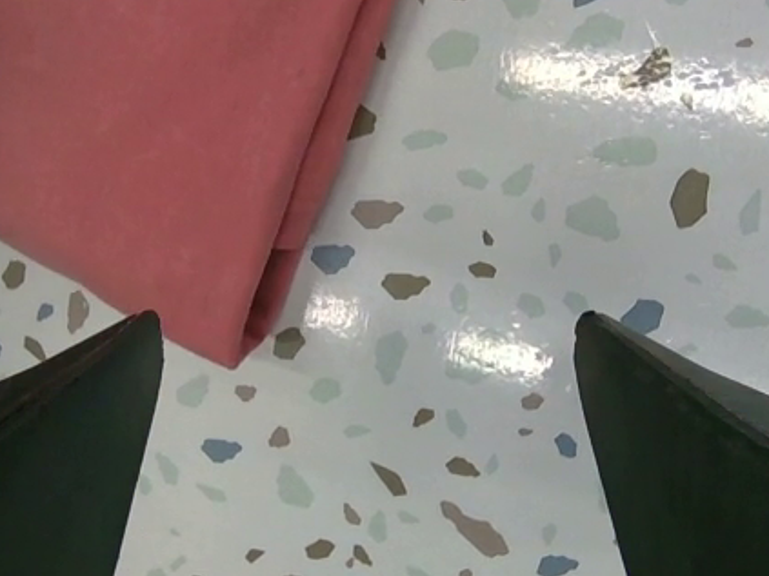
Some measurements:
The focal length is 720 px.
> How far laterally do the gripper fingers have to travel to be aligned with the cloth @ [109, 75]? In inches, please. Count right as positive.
-4.2
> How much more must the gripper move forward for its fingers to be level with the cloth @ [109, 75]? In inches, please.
6.3
